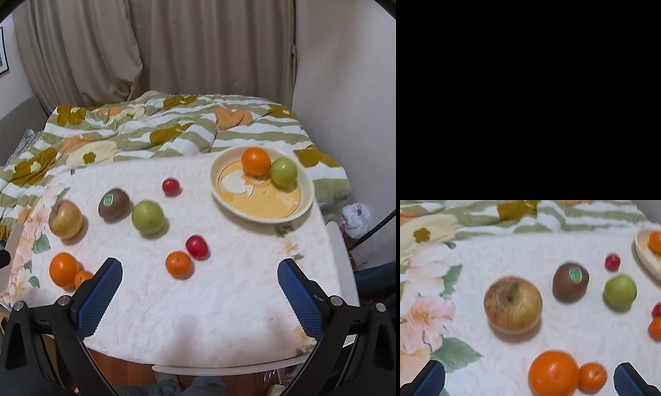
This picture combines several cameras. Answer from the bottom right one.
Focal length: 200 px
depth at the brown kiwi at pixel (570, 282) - 28.1 cm
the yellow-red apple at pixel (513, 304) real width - 6.9 cm
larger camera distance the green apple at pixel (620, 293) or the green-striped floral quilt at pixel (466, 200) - the green-striped floral quilt
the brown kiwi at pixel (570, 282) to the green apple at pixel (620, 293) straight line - 7.6 cm
